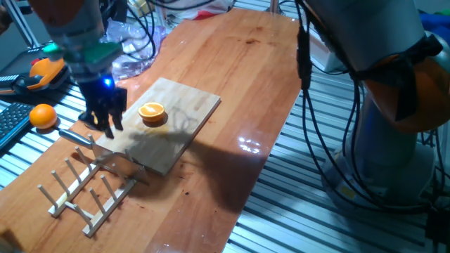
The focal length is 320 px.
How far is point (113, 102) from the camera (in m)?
0.75
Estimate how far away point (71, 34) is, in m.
0.59
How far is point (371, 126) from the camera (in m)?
0.67
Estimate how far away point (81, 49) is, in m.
0.64
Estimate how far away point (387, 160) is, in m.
0.65
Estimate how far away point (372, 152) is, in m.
0.66
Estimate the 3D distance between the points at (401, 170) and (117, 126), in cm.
65.3
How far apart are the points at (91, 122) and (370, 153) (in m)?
0.60
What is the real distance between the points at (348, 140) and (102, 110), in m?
0.55
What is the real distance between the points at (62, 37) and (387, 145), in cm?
65.9
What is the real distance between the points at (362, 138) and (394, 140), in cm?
5.9
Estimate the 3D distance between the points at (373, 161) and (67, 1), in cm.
64.7
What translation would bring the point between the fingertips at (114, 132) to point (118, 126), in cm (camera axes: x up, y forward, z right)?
1.4, 0.8, 0.6
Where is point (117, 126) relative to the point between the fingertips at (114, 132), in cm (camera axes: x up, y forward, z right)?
1.4, 1.0, 0.4
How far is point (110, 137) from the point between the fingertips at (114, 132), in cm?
2.3
